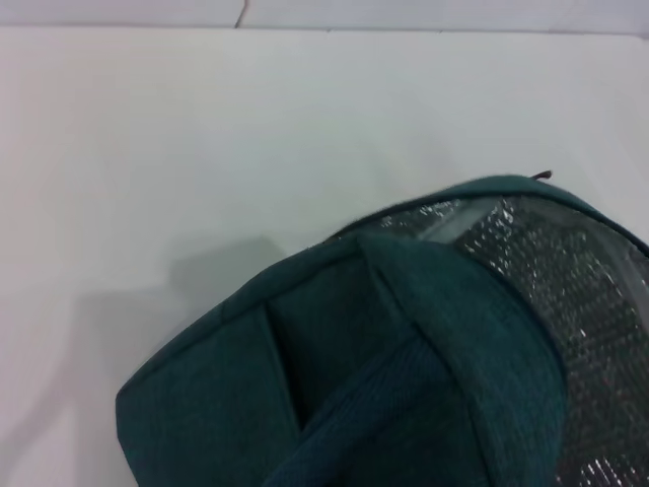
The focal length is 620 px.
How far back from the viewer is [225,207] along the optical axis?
15.28 inches

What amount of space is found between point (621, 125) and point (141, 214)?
0.54 metres

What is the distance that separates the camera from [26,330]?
30.3 centimetres

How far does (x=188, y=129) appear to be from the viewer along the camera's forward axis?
402 mm

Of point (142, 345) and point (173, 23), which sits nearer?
point (142, 345)

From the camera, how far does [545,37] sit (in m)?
0.68

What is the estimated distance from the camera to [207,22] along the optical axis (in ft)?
1.46

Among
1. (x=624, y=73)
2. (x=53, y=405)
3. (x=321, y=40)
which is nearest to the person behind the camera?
(x=53, y=405)

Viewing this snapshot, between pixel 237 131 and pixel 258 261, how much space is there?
9.7cm

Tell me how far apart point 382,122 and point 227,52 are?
13.2cm

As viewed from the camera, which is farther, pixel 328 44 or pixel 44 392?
pixel 328 44

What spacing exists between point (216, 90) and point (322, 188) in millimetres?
99

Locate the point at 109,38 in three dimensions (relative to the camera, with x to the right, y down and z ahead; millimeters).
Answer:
(-136, -136, 405)

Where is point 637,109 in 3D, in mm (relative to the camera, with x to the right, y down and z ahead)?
(359, -155, 703)

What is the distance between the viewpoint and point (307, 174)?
43.3 cm

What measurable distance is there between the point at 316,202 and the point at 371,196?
0.05 metres

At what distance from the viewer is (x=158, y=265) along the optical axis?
0.35 m

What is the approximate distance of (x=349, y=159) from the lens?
45.8cm

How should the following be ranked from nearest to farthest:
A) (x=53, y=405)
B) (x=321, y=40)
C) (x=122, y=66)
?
1. (x=53, y=405)
2. (x=122, y=66)
3. (x=321, y=40)

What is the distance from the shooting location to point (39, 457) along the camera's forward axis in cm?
28.1

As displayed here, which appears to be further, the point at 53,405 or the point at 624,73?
the point at 624,73

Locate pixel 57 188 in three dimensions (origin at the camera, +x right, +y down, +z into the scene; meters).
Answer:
(-0.144, -0.032, 0.343)

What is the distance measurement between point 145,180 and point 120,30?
0.374 ft
